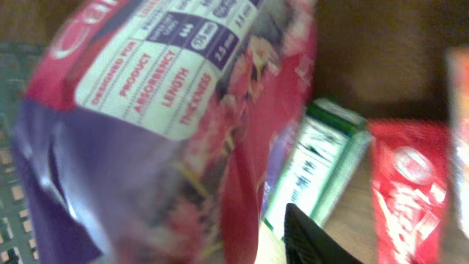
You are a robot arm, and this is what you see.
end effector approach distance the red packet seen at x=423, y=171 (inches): 1
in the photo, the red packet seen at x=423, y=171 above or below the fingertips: above
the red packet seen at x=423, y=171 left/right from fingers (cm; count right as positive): 10
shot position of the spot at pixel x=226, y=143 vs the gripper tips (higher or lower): higher
